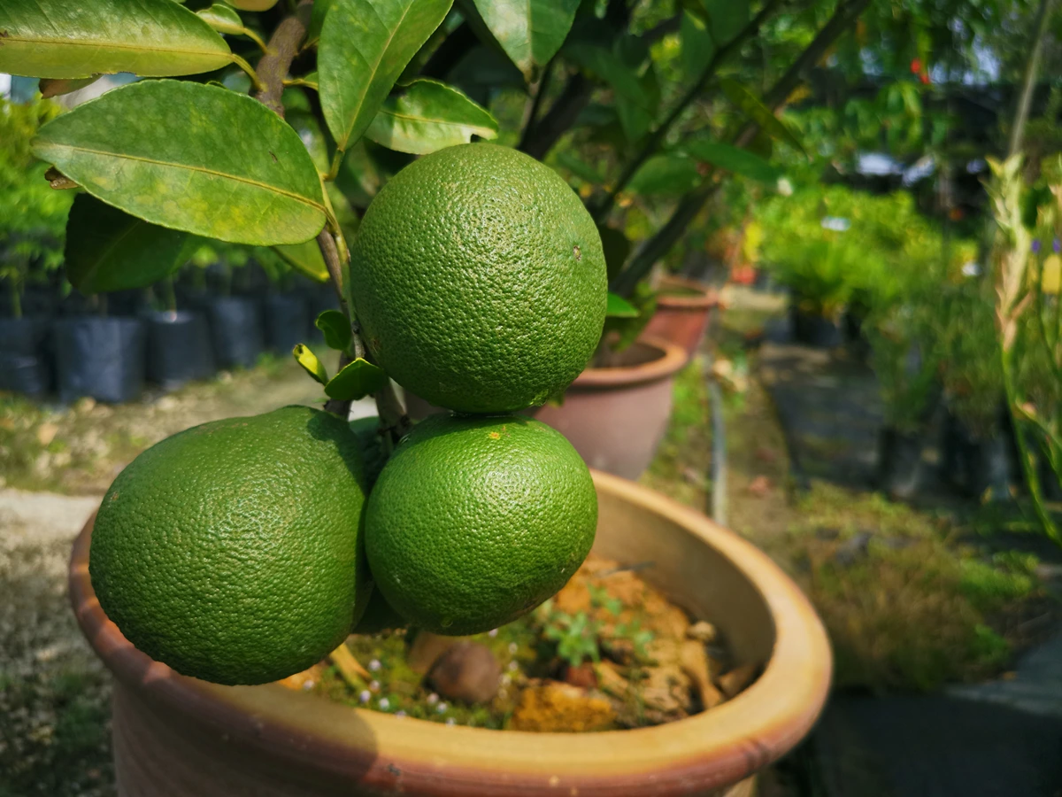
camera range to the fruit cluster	27.3 cm
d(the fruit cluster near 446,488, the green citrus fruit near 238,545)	5.8 cm
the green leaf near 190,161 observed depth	25.8 cm
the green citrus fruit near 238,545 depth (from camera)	26.9 cm
